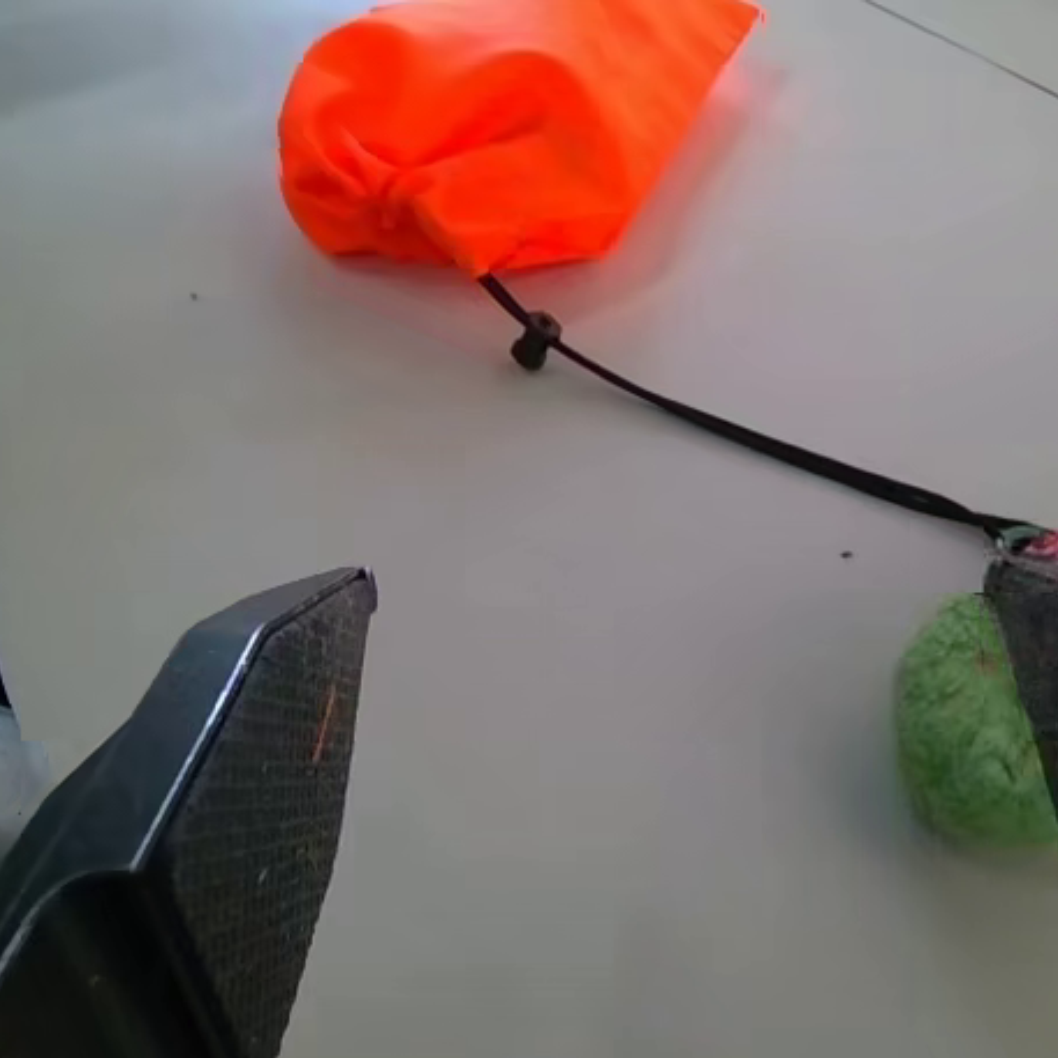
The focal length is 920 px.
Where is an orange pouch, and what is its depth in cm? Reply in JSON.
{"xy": [487, 137], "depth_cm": 24.7}
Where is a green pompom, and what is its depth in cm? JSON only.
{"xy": [971, 762], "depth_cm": 14.6}
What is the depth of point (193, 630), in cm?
7.6
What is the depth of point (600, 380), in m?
0.237
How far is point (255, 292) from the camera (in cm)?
25.7
